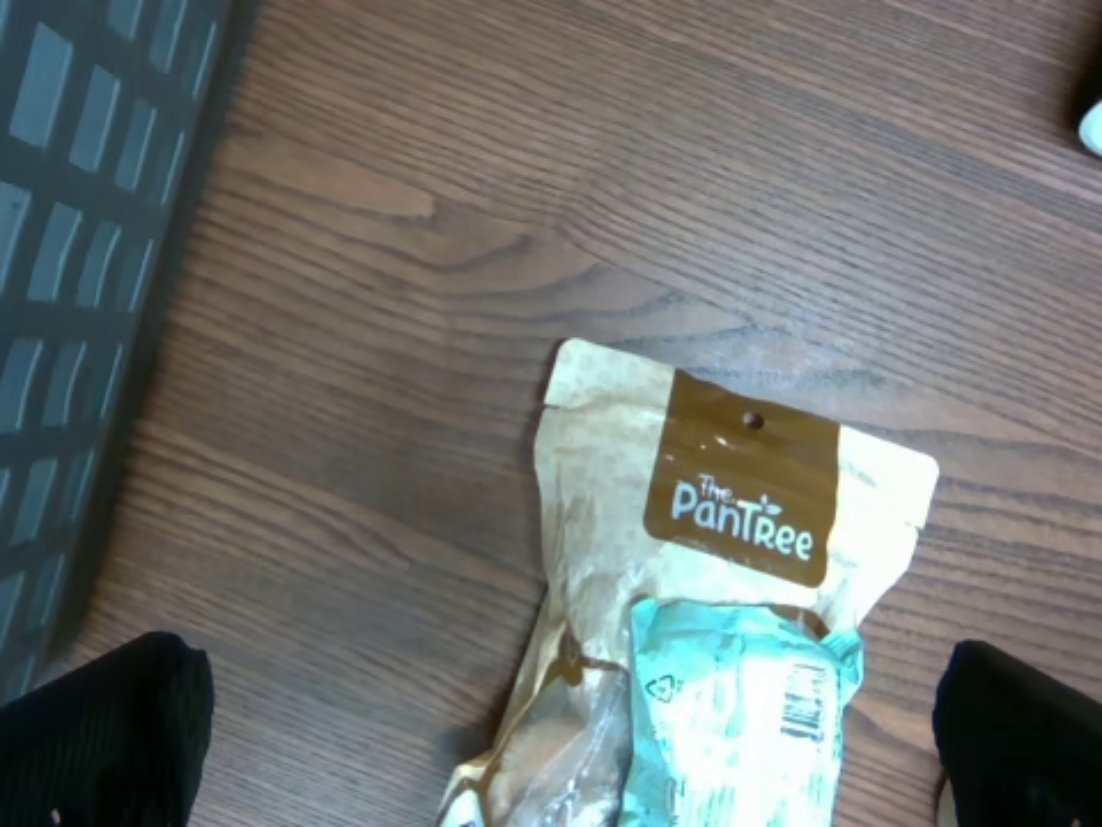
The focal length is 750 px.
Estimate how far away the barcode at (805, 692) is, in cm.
23.3
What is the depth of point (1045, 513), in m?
0.289
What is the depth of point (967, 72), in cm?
28.3
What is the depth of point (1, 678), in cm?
22.8
